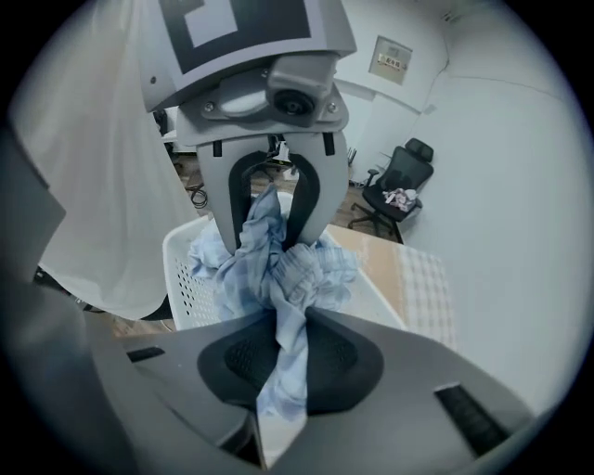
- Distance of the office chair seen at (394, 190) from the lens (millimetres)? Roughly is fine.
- roughly 1377 mm
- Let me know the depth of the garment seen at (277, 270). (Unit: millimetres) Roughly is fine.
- roughly 110 mm
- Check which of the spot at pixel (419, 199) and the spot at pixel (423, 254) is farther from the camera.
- the spot at pixel (419, 199)
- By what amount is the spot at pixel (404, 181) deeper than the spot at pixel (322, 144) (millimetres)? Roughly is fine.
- roughly 1259 mm
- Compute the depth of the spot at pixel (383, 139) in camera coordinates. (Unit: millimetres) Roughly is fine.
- roughly 1601 mm
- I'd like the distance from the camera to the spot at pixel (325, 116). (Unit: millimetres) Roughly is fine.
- roughly 61 mm
